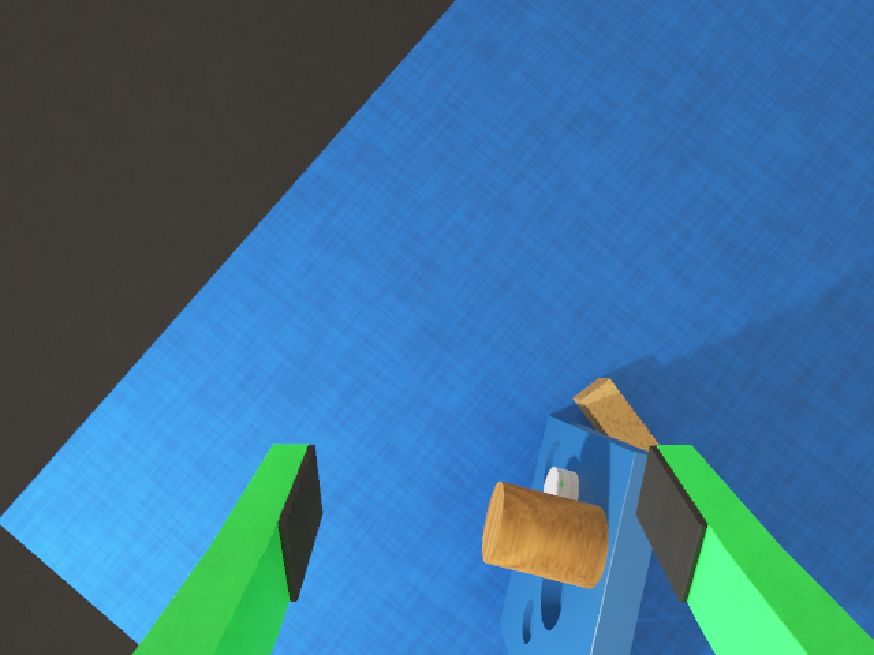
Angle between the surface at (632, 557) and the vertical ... 90 degrees
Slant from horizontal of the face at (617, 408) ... 0 degrees
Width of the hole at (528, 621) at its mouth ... 0.03 meters
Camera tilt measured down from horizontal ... 86 degrees
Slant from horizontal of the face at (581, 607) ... 90 degrees
